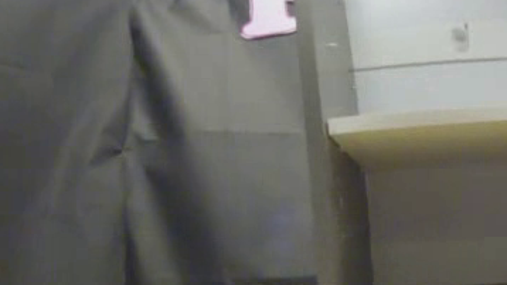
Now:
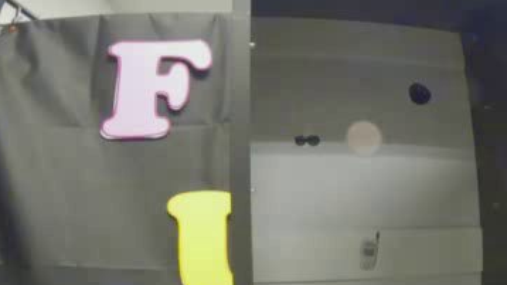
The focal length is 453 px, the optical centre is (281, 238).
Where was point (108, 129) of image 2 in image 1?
[247, 31]
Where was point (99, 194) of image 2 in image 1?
[242, 79]
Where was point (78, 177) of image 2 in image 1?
[223, 69]
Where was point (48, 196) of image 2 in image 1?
[198, 83]
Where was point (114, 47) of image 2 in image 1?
out of view
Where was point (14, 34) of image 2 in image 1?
out of view
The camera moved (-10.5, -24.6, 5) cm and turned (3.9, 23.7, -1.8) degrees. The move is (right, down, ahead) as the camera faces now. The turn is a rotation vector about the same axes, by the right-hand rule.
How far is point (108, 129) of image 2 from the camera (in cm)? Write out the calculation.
Same point in image 1: (247, 31)
Lens distortion: too large to triangulate
Depth ≈ 82.1 cm
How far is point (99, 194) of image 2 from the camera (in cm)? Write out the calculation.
Same point in image 1: (242, 79)
Lens distortion: too large to triangulate
Depth ≈ 77.2 cm
